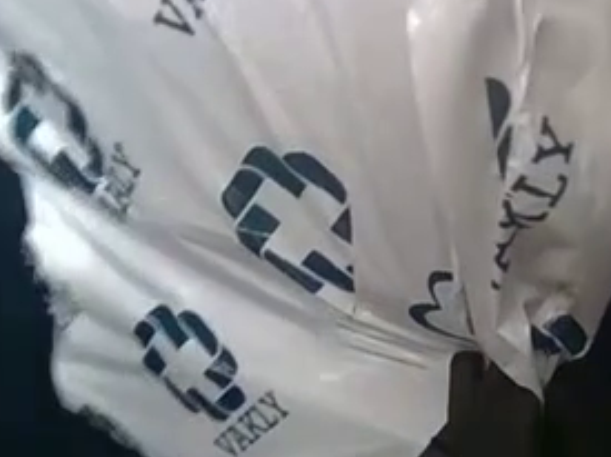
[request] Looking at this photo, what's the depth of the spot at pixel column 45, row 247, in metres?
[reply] about 0.159 m
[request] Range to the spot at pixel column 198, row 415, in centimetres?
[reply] about 15.2 cm
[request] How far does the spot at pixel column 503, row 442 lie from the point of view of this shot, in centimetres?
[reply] about 7.1 cm
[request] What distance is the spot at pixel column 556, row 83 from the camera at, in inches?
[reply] about 4.1 in
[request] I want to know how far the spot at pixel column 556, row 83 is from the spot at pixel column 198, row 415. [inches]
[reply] about 3.8 in
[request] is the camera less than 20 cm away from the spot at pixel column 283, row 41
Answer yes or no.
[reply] yes
